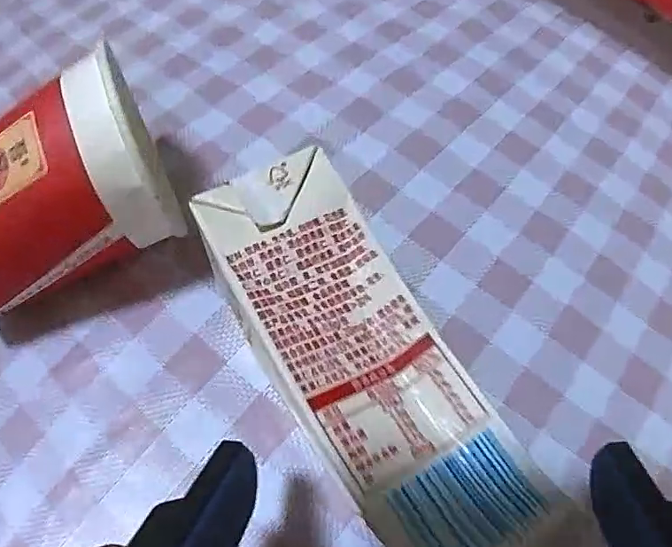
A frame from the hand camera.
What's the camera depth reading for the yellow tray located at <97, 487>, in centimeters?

I can't spot any yellow tray.

How far off is the milk carton located at <363, 342> from whoever took this picture, in centimeters?

11.4cm.

